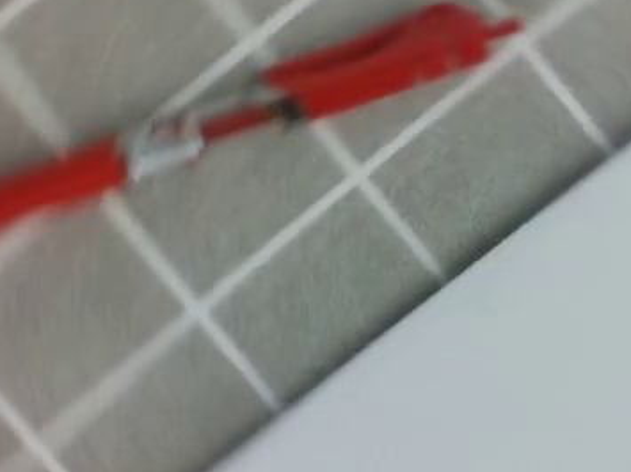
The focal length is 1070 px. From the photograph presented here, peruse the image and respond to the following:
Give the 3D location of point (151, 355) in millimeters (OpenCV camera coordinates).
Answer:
(-38, 28, 249)

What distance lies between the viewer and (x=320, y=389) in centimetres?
24.8

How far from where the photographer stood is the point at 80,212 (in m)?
0.250

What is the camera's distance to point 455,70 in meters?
0.250

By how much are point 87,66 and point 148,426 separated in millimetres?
85

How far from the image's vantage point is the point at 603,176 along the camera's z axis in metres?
0.250

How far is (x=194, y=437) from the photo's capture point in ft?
0.816

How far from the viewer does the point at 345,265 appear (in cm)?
25.0

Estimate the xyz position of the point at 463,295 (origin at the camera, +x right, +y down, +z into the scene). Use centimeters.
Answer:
(3.4, 1.4, 24.8)

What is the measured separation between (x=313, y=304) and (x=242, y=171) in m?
0.035

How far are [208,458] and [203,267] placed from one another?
4.5 cm

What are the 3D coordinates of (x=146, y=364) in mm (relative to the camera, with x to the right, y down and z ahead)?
(-39, 30, 249)

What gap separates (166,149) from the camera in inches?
9.85

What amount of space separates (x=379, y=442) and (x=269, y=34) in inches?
3.86

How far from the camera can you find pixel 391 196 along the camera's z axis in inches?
9.86

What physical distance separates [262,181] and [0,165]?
6.0cm

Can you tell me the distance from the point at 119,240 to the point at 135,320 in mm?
19

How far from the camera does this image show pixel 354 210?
250 millimetres
